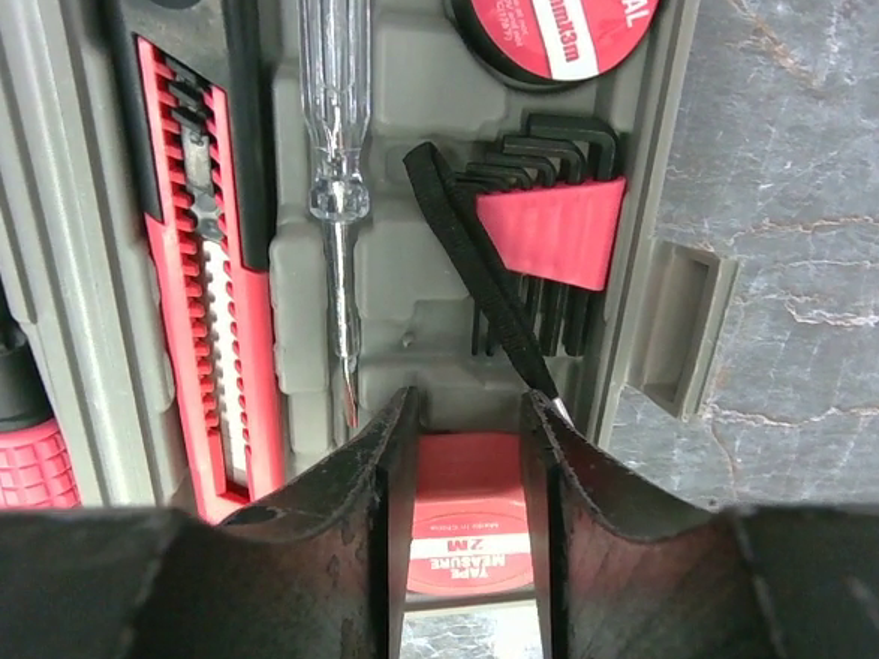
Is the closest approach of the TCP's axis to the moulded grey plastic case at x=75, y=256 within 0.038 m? nope
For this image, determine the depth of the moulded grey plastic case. 0.113 m
